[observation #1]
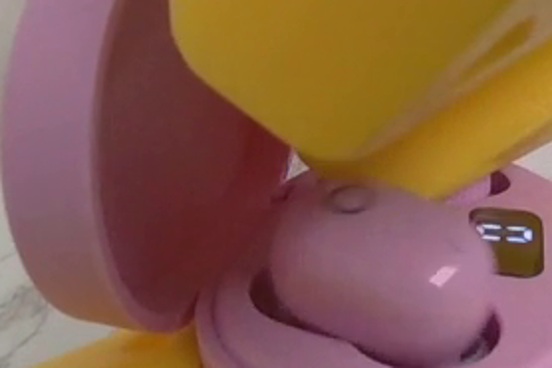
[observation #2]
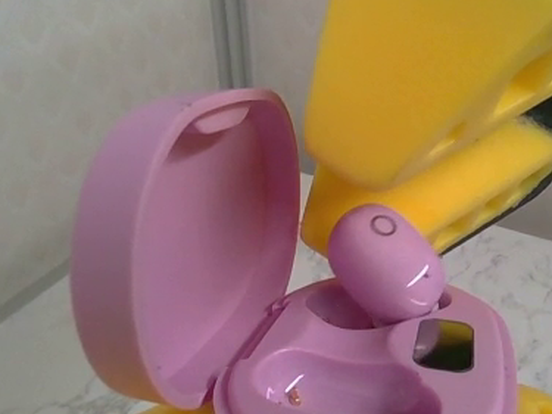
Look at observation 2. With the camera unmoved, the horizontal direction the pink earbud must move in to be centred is left.
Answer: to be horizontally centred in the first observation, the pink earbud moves left.
